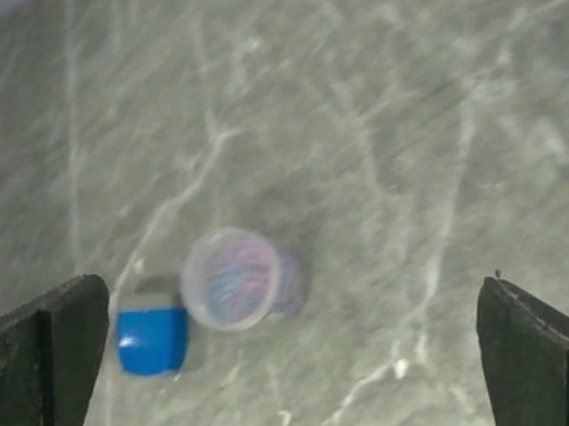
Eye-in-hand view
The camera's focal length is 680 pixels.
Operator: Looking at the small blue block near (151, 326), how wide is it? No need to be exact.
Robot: roughly 5 cm
